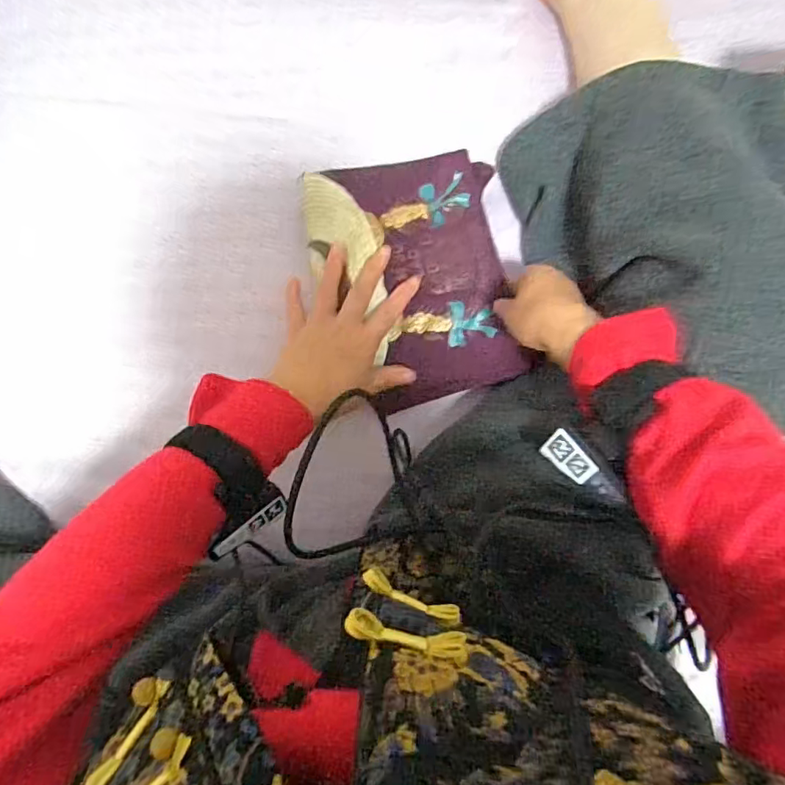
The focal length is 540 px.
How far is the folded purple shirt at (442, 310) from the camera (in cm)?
48.5
